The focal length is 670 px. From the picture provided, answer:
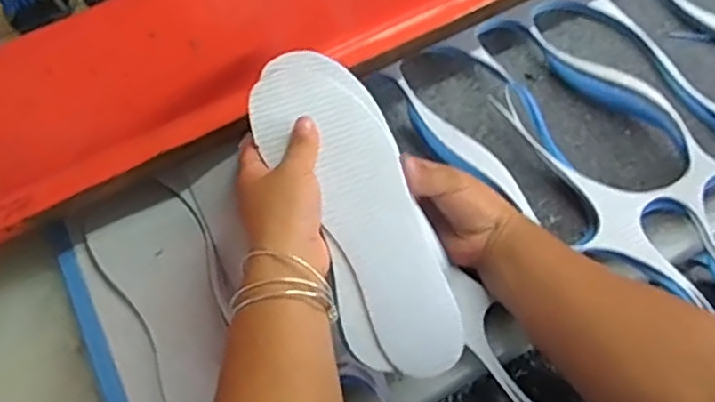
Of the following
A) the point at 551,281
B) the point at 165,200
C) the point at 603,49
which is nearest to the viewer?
the point at 551,281

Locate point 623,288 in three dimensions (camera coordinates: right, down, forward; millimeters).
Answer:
(188, 62, 470)

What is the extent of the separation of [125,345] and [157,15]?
0.857 ft

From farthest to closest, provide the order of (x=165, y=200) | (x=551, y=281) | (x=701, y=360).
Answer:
(x=165, y=200), (x=551, y=281), (x=701, y=360)

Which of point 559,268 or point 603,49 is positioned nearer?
point 559,268

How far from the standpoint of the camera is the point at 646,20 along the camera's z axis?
2.289 ft

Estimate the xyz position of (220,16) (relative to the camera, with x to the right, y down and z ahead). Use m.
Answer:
(-0.107, -0.144, 0.521)

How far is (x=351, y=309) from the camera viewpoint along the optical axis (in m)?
0.460

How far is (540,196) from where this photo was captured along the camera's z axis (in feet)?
2.004

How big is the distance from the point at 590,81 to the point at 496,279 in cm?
24.5

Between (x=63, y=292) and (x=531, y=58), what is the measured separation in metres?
0.505

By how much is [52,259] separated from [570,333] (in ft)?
1.449

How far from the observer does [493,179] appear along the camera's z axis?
590mm

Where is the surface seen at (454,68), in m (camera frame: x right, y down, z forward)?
(0.102, -0.139, 0.702)

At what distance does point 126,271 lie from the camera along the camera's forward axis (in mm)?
574

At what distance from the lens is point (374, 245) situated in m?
0.472

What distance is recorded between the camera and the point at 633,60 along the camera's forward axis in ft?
2.225

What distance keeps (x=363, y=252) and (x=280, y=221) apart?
65 mm

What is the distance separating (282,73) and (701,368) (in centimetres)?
35.8

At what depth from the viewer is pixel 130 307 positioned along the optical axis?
55.8 cm

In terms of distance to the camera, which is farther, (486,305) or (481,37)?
(481,37)

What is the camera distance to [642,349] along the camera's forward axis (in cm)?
43.7

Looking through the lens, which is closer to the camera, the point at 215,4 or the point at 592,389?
the point at 592,389
